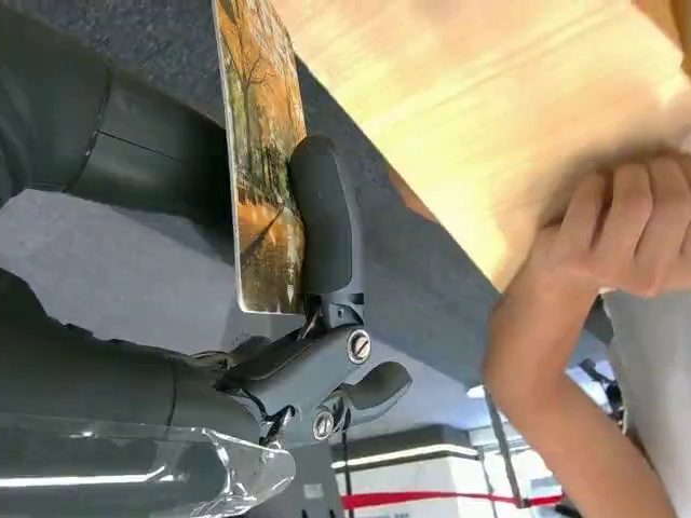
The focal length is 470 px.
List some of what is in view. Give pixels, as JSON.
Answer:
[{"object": "card", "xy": [263, 163]}]

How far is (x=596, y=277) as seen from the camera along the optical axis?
313mm

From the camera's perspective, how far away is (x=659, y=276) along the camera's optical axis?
0.29 meters

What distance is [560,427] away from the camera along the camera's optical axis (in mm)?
516

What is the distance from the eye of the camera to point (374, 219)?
175.8 cm

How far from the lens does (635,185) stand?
286 mm

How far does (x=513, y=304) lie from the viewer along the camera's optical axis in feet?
1.45

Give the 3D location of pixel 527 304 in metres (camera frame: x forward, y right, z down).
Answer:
(0.420, 0.158, 0.040)

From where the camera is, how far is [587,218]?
30.5cm

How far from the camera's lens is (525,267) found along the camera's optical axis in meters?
0.41
